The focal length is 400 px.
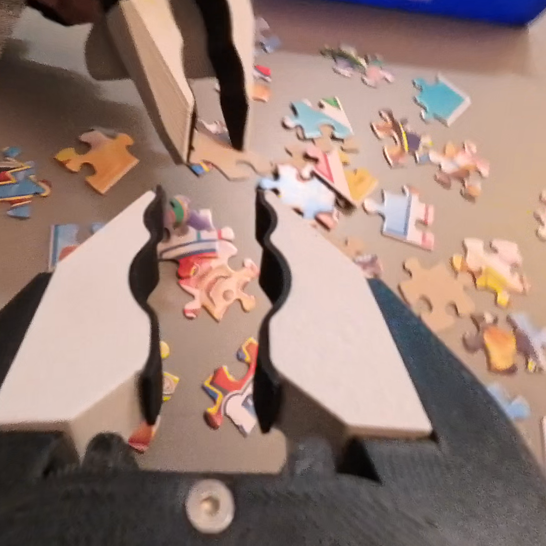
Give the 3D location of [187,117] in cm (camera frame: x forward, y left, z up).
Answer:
(15.5, 3.6, 6.4)

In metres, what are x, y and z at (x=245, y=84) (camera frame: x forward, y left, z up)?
(0.179, 0.014, 0.089)

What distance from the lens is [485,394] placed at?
0.077 m

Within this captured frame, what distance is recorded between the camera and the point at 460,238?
11.52 inches

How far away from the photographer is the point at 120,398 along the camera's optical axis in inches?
2.64

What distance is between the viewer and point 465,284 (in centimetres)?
27.9

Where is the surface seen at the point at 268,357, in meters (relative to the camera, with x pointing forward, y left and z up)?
(0.077, 0.002, -0.015)

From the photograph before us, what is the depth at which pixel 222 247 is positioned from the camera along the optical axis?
9.44 inches

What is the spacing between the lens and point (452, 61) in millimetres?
356

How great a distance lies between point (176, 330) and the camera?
0.217m

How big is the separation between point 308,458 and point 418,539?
0.050 feet

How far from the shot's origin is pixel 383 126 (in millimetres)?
309

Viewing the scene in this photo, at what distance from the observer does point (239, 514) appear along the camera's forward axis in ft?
0.174
